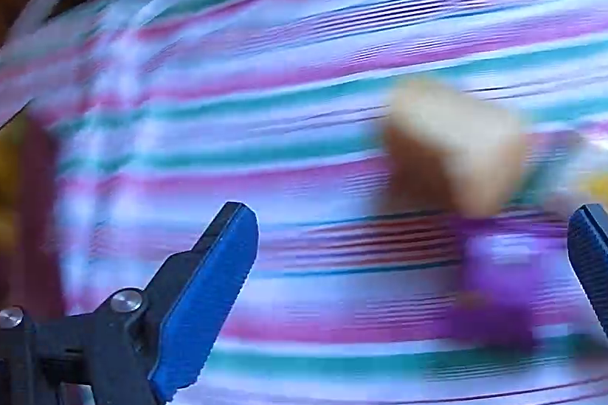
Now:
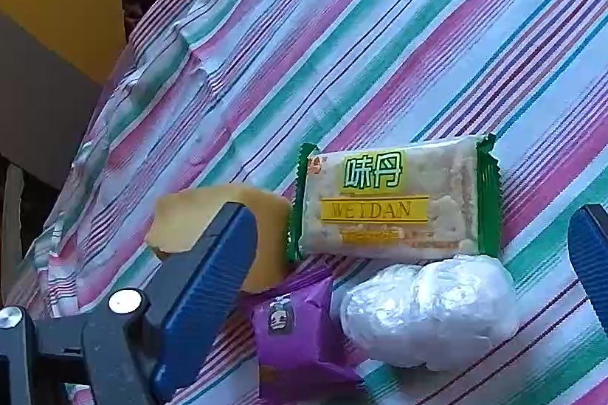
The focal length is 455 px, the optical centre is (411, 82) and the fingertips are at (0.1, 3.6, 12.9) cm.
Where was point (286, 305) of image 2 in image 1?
[529, 246]
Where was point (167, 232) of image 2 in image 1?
[423, 107]
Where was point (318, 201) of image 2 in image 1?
[576, 170]
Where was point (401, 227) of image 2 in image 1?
out of view
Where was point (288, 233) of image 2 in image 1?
[520, 176]
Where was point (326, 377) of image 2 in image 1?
[519, 325]
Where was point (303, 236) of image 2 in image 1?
[543, 189]
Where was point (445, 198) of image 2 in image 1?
out of view
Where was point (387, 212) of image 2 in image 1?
out of view
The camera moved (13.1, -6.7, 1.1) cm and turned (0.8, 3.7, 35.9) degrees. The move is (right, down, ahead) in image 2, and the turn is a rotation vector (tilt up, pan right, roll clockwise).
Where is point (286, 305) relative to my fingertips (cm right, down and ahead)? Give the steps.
Match in image 1: (529, 246)
Lens distortion: too large to triangulate
Depth ≈ 18.6 cm
Right of the camera ≈ -5.8 cm
Down from the camera ≈ 10.3 cm
From the fingertips = (right, down, depth) - fingertips = (-5.8, 10.3, 18.6) - (0.1, 3.6, 12.9) = (-5.9, 6.7, 5.7) cm
Between the fingers? no
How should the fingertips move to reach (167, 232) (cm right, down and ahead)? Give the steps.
Match in image 1: (423, 107)
Lens distortion: too large to triangulate
Depth ≈ 21.6 cm
Right of the camera ≈ -13.5 cm
Down from the camera ≈ 8.3 cm
From the fingertips = (right, down, depth) - fingertips = (-13.5, 8.3, 21.6) - (0.1, 3.6, 12.9) = (-13.6, 4.7, 8.7) cm
Between the fingers? no
